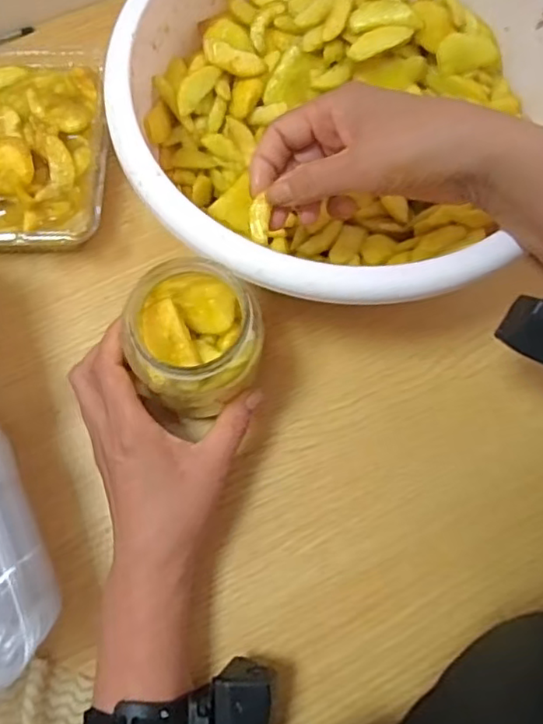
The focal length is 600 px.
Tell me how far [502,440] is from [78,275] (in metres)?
0.324

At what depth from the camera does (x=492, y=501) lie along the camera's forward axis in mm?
423

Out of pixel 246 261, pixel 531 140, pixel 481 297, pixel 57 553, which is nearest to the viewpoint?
pixel 531 140

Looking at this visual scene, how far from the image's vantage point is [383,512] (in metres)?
0.419

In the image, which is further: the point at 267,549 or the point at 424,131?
the point at 267,549

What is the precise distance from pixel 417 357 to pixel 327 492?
112 millimetres

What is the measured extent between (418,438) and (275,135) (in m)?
0.225

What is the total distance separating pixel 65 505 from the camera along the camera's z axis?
409 mm

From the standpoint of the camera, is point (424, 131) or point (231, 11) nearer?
point (424, 131)

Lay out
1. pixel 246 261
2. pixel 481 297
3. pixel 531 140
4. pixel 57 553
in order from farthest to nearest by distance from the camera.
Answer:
pixel 481 297 > pixel 57 553 > pixel 246 261 > pixel 531 140

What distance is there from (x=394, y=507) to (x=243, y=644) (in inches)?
5.03

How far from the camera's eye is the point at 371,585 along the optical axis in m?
0.408

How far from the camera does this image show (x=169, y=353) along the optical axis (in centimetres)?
34.4

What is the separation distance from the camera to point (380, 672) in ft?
1.313

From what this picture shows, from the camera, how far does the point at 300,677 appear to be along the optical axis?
0.393 meters

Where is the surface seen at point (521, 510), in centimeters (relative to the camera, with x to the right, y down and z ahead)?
(16.1, 9.4, 42.3)

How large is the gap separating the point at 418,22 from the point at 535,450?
0.306m

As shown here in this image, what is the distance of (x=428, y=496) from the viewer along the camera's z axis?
1.391 feet

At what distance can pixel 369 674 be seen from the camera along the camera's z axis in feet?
1.311

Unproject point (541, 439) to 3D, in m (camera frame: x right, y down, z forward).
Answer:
(0.179, 0.049, 0.430)

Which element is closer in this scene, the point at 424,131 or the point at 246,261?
the point at 424,131

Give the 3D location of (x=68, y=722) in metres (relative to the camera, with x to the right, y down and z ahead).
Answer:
(-0.124, 0.215, 0.384)

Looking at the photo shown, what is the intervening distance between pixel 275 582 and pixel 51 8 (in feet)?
1.928
